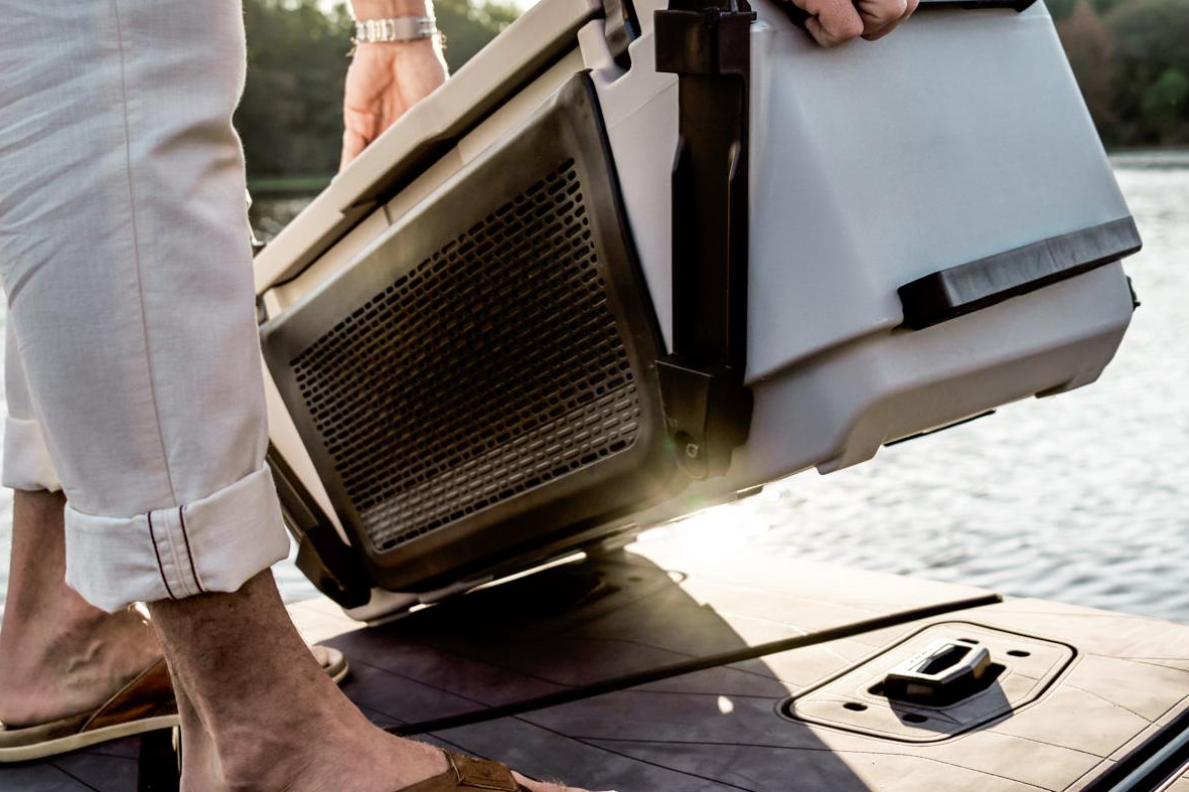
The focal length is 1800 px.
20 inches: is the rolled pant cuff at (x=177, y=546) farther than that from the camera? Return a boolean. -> true
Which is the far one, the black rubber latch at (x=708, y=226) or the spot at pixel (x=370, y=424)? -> spot at pixel (x=370, y=424)
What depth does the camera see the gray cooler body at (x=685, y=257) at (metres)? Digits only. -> 1.065
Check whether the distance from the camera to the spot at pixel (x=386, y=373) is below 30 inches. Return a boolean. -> false
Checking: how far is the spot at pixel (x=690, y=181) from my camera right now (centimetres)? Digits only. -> 105.2
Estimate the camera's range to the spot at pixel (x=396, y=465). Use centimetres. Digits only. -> 134.0
